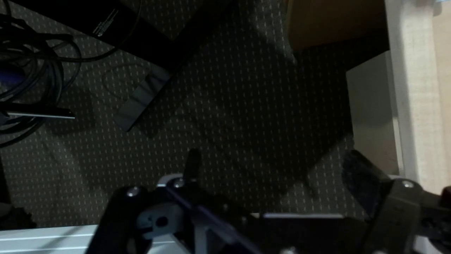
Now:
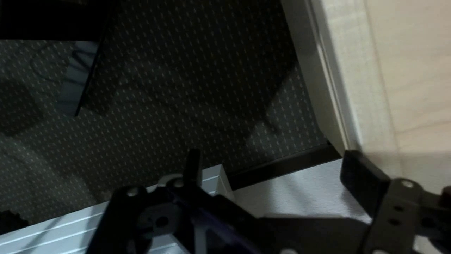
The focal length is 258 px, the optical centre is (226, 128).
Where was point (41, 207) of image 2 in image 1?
[55, 213]
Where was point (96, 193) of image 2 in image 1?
hidden
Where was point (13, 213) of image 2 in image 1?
[26, 213]
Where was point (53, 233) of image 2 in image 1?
[71, 241]
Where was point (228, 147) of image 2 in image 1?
[260, 200]
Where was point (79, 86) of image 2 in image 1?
[141, 105]
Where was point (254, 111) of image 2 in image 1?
[295, 170]
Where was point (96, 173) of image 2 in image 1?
hidden
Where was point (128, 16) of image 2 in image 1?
[203, 58]
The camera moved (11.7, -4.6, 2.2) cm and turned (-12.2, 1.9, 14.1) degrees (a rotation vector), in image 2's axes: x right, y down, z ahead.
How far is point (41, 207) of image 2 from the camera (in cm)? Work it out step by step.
In image 1: (55, 213)
Lens distortion: small
Without the rotation = (55, 213) rotated by (12.2, -1.9, -14.1) degrees = (72, 195)
Shift in x = 72 − 41 = 31 px
Pixels from centre = 72 − 226 = -154 px
Depth = (focal length × move right − pixels from centre × move ahead) / shift = (258 × 11.7 − (-154) × 2.2) / 31 = (3018.6 − (-338.8)) / 31 = 3357.4 / 31 = 108.3 cm
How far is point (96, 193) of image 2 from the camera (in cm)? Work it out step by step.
In image 1: hidden, so can't triangulate
Depth by eye ≈ 104.3 cm
